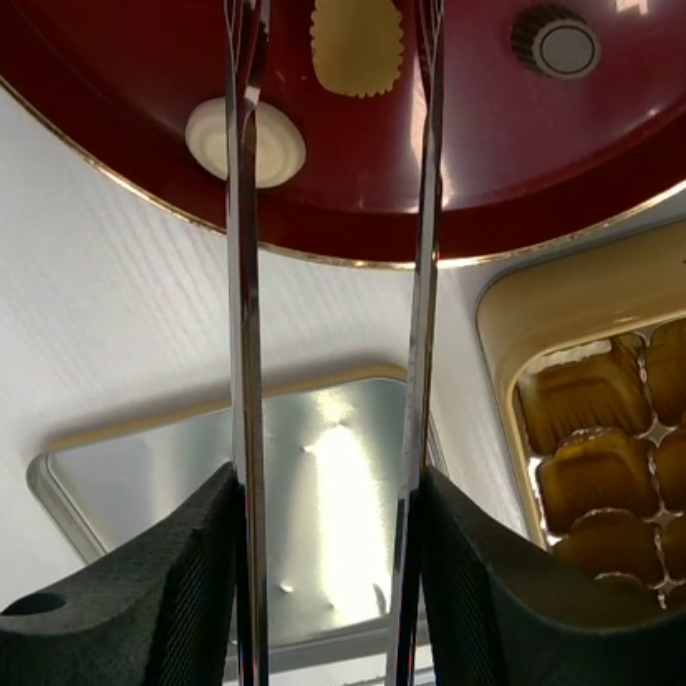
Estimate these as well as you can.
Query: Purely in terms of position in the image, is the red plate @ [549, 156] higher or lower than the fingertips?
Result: In the image, the red plate @ [549, 156] appears higher than the fingertips.
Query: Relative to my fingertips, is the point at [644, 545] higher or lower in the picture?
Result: The point at [644, 545] is lower in the picture.
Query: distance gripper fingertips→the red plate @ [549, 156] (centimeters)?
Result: Estimated at 14.1 cm.
